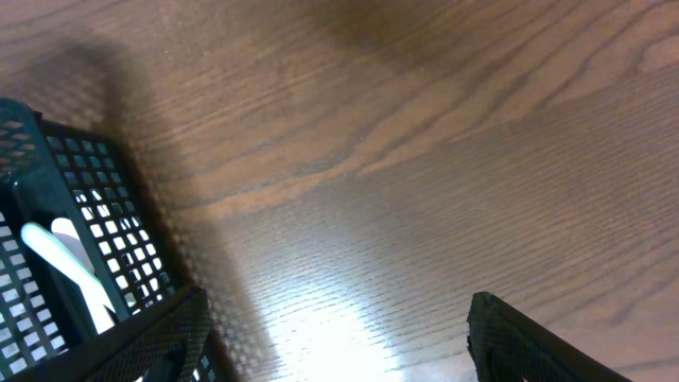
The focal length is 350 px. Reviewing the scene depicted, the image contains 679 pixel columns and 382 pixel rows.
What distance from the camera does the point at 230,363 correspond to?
0.956ft

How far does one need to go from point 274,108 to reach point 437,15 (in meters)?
0.144

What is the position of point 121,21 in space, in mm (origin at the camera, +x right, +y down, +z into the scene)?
(-173, -135, 275)

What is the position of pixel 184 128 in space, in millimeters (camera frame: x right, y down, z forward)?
(-124, -49, 279)

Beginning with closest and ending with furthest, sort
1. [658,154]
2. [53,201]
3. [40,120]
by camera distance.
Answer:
[40,120] < [658,154] < [53,201]

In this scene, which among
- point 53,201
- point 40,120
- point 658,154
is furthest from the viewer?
point 53,201

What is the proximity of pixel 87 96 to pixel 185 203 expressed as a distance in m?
0.120

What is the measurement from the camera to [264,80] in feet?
0.892

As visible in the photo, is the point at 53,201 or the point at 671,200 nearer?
the point at 671,200

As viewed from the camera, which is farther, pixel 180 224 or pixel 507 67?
pixel 180 224

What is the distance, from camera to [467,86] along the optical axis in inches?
10.36

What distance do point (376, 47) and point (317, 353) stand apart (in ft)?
0.828

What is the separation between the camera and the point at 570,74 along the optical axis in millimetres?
258

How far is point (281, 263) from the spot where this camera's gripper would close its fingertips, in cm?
19.4

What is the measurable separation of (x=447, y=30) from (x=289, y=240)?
205 mm

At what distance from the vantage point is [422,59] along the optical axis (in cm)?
26.4

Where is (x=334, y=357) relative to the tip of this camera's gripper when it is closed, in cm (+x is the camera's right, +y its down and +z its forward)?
(-0.1, 10.5, 19.1)

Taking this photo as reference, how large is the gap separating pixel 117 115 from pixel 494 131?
303 mm

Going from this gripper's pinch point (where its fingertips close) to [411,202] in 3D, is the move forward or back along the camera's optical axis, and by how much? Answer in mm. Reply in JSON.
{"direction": "forward", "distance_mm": 178}

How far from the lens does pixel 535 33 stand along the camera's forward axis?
25.7cm

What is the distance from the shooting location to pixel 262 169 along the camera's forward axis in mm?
277

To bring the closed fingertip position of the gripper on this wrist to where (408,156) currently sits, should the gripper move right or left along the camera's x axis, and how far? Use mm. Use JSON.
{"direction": "right", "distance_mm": 57}

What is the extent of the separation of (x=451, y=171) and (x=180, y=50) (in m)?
0.236

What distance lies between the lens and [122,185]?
26.3 cm

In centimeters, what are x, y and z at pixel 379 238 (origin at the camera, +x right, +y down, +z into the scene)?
(3.4, 3.9, 27.6)

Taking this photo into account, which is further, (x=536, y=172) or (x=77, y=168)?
(x=536, y=172)

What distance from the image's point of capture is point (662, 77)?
0.255 meters
